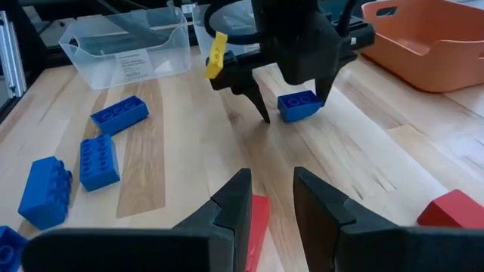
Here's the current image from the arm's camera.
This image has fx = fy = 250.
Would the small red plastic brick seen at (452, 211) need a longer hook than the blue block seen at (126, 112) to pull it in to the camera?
no
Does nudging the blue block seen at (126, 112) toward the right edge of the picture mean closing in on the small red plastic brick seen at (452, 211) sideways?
yes
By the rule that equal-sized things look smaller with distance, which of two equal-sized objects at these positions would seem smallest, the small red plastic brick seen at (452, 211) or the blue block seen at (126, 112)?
the blue block
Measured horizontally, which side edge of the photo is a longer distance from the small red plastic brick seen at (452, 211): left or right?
left
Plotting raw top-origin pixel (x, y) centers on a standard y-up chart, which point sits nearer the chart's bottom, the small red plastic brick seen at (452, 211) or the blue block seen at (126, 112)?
the blue block
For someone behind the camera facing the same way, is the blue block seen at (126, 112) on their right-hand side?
no
